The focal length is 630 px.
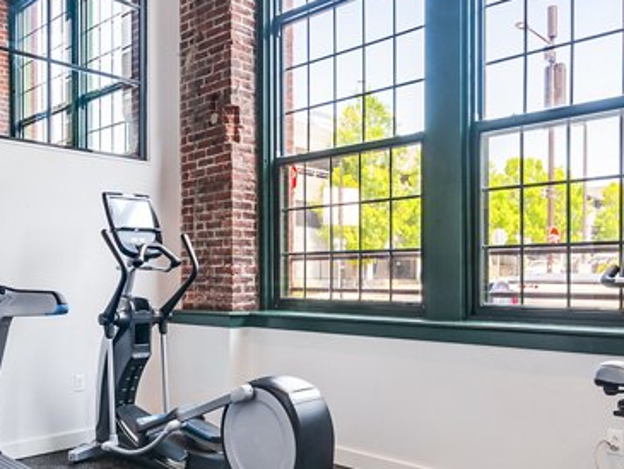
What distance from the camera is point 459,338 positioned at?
3.58 metres

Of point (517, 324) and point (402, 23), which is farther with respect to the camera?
point (402, 23)

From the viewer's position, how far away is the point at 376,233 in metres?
4.33

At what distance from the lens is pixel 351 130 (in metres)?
4.55

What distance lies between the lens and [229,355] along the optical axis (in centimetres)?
468

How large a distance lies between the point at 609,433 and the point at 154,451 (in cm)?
259

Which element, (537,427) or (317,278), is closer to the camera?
(537,427)

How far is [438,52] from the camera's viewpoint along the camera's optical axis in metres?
3.91

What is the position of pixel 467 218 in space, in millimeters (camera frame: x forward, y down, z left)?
(3790, -94, -930)

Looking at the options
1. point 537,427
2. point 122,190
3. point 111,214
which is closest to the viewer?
point 537,427

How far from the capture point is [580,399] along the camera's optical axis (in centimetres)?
313

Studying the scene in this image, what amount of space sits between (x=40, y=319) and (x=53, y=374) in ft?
1.37

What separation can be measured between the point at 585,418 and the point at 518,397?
13.5 inches

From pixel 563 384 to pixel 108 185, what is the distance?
350cm

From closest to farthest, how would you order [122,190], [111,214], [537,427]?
1. [537,427]
2. [111,214]
3. [122,190]

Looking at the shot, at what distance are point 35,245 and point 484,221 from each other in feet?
10.0

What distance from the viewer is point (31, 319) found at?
4.36 meters

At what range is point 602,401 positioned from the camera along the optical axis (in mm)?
3063

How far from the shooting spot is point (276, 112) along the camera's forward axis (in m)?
5.03

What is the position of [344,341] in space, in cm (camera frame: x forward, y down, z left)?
(417, 72, -22)

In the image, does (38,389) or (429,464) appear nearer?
(429,464)

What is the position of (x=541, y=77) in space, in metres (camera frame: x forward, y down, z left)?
(3.62, -0.88, -1.29)

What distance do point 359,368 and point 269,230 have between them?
4.69 ft
